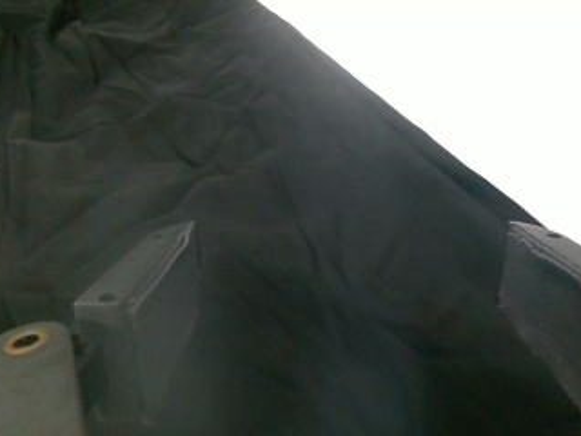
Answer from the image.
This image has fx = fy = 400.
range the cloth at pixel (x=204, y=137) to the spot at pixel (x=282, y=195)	2.0 inches
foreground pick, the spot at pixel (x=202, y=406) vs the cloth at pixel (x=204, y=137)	The spot at pixel (x=202, y=406)
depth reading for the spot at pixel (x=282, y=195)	7.3 inches
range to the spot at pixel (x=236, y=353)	6.1 inches
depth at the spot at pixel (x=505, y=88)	7.8 inches
